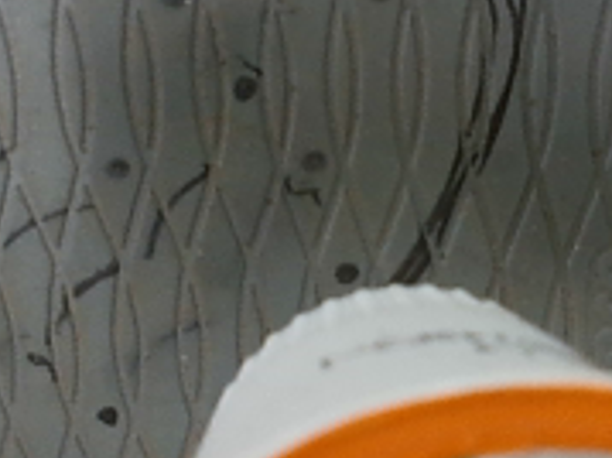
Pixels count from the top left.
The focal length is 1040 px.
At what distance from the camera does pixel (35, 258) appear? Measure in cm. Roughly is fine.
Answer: 17 centimetres.
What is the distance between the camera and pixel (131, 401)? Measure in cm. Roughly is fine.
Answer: 18 centimetres.
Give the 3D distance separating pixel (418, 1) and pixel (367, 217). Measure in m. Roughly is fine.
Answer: 0.03 metres.
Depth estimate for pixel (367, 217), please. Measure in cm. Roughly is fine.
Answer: 16 centimetres.
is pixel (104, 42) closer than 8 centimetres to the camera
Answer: No.
